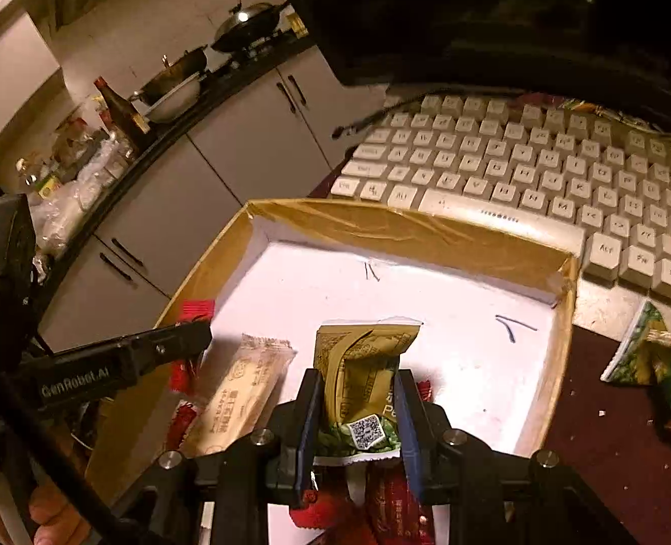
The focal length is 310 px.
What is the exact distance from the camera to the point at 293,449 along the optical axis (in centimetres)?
7.1

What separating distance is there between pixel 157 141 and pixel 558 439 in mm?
940

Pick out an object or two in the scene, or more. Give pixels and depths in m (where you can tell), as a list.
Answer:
- white keyboard (564, 177): 0.144 m
- beige wafer bar (240, 390): 0.159 m
- dark red tabletop (639, 487)
- gold-and-green snack packet (361, 361): 0.112 m

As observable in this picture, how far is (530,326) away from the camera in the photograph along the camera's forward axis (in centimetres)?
13.2

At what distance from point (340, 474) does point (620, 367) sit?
0.467ft

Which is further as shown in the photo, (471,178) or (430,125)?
(430,125)

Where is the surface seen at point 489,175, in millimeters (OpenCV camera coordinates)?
(94, -62, 171)

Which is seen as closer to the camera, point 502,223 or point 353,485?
point 353,485

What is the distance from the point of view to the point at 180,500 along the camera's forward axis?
52 millimetres

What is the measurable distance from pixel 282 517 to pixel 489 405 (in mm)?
119

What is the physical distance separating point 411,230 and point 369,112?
121.7 cm

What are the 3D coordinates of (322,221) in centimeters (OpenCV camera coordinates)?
(-0.8, -3.3, 20.4)

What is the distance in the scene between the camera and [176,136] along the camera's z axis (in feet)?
2.38

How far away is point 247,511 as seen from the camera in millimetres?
48

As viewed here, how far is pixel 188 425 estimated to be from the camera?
0.17m

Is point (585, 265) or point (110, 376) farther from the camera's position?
point (585, 265)

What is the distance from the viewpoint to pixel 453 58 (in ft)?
0.65

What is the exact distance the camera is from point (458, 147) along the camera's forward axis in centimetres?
19.1
